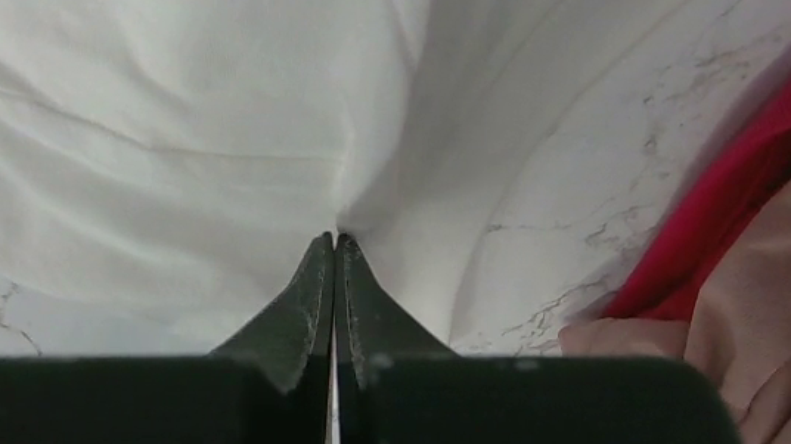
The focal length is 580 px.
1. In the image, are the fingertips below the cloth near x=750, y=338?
No.
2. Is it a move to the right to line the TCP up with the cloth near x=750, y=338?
Yes.
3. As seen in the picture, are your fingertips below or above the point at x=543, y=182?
Below.
